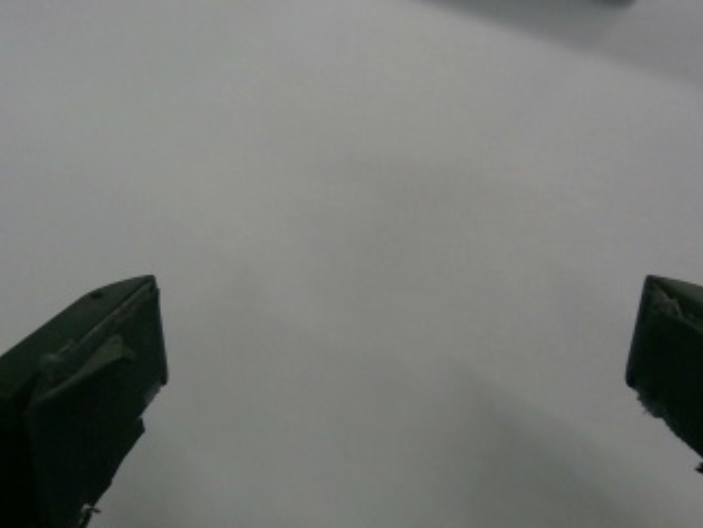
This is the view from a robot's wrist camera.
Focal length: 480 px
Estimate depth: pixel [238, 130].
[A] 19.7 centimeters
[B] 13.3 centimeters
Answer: [A] 19.7 centimeters
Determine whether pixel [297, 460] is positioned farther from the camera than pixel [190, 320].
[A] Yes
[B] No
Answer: [B] No
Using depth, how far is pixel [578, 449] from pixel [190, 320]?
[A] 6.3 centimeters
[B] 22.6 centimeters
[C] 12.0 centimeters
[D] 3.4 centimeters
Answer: [C] 12.0 centimeters
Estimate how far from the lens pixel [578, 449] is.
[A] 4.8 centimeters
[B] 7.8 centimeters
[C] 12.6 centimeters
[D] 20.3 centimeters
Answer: [C] 12.6 centimeters
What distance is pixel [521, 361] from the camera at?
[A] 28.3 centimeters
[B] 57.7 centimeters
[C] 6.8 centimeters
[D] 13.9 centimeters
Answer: [D] 13.9 centimeters
